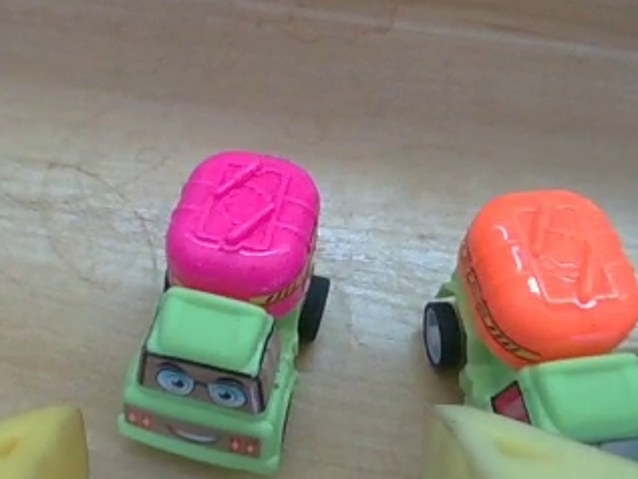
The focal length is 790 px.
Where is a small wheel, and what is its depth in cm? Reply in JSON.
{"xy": [443, 335], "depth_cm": 15.0}
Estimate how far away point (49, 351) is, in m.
0.158
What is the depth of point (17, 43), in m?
0.206
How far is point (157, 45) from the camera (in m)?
0.206
